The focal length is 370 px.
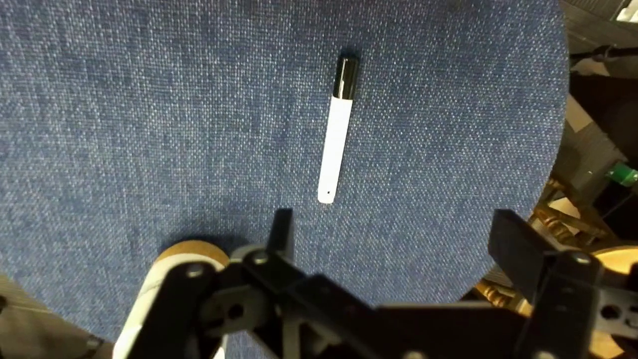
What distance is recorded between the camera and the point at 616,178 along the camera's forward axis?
4.049ft

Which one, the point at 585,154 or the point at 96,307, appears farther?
the point at 585,154

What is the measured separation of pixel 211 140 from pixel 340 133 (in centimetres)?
11.6

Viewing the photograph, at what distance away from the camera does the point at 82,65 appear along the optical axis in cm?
29.0

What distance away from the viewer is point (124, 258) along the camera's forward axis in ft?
1.25

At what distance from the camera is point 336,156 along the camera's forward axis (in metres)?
0.34

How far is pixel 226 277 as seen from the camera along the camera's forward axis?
0.11 metres

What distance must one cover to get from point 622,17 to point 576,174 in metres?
0.50

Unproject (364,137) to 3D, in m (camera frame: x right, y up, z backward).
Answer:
(0.039, 0.041, -0.343)

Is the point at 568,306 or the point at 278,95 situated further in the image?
the point at 278,95

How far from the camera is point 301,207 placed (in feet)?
1.22

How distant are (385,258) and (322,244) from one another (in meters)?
0.08

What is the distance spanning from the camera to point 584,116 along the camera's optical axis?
115.8 cm

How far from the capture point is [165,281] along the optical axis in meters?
0.10

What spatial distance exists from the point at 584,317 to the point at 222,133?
0.29 m

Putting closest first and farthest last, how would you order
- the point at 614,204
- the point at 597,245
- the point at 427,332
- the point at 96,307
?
the point at 427,332 → the point at 96,307 → the point at 597,245 → the point at 614,204

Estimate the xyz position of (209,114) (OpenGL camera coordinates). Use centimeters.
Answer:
(-9.8, 5.7, -31.8)
